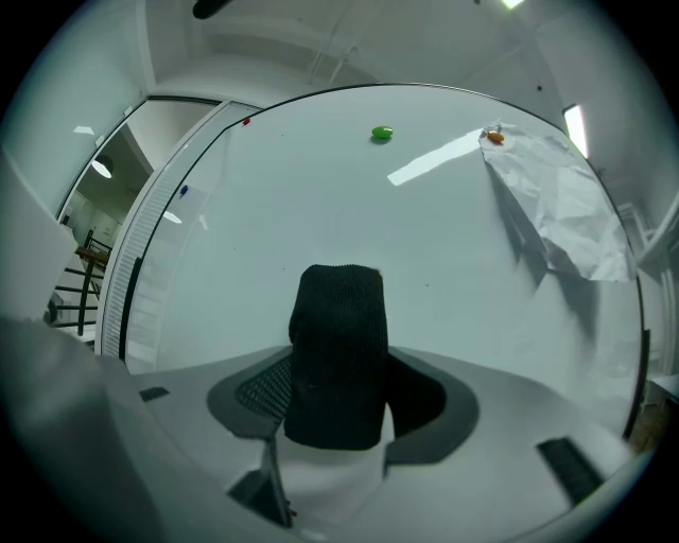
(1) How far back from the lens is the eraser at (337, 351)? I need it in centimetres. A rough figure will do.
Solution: The eraser at (337, 351) sits about 9 centimetres away.
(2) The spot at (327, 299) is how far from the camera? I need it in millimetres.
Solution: Approximately 99 millimetres.
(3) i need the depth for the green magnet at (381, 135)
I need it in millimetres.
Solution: Its depth is about 173 millimetres.
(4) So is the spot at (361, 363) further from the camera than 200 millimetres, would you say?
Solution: No.
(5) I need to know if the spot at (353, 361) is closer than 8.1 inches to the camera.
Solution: Yes.
